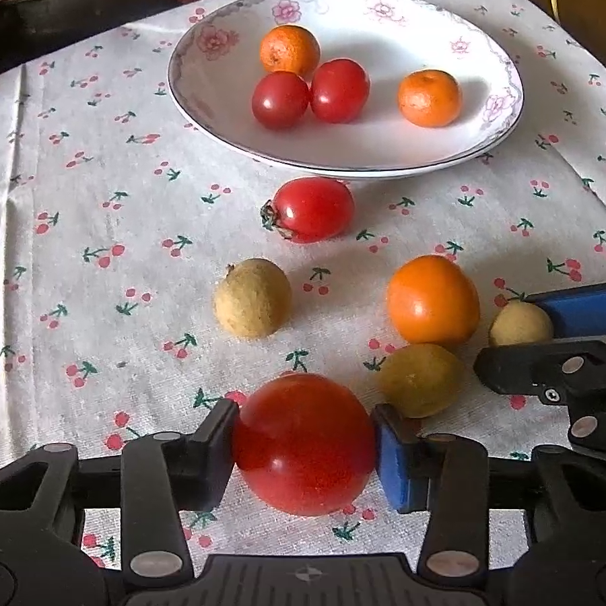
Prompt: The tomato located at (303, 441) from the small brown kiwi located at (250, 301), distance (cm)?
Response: 6.2 centimeters

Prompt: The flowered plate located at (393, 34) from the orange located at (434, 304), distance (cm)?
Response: 20.7 centimeters

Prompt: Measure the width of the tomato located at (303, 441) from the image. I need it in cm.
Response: 3.7 centimeters

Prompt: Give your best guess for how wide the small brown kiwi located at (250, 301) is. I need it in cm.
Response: 2.8 centimeters

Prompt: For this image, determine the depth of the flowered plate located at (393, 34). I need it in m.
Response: 0.285 meters

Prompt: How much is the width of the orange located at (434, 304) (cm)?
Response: 3.3 centimeters

